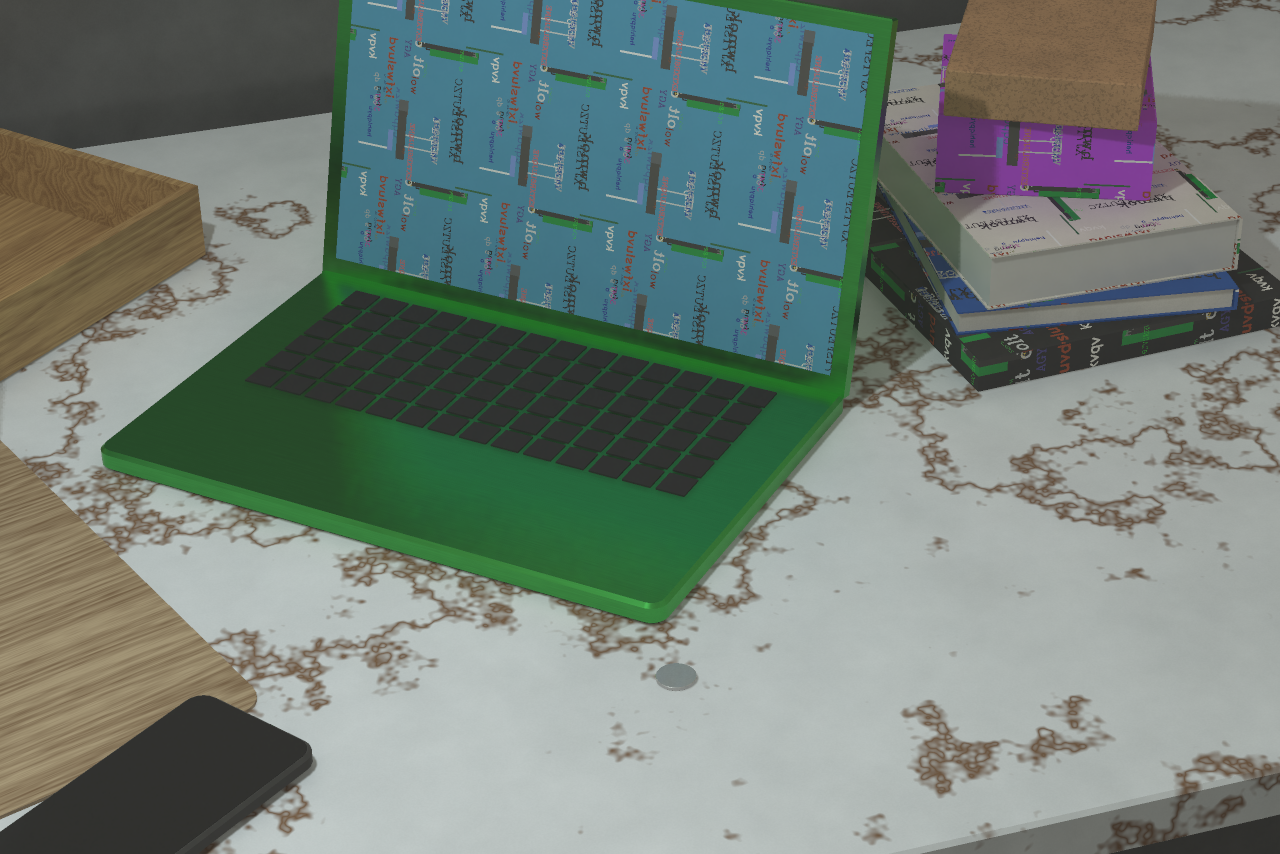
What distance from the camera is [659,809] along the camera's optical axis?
112.4 cm

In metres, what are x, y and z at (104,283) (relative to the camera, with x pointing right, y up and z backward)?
(-0.303, 0.081, -1.491)

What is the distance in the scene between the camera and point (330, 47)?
1.744 m

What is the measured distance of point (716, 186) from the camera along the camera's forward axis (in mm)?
1395

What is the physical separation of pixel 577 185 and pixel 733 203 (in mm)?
93

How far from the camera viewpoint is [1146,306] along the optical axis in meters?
1.440

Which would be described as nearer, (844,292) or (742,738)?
(742,738)

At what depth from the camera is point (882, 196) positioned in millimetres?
1572

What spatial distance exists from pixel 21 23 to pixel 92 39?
0.046 m

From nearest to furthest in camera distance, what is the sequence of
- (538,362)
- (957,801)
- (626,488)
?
(957,801)
(626,488)
(538,362)

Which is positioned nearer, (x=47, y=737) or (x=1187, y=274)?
(x=47, y=737)

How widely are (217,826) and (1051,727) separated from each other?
14.45 inches

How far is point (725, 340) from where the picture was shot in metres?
1.415

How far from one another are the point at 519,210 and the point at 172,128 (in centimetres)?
38.3

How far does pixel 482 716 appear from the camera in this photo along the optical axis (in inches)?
46.50

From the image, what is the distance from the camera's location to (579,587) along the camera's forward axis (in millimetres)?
1247

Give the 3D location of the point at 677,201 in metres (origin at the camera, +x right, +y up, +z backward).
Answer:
(0.020, 0.121, -1.408)
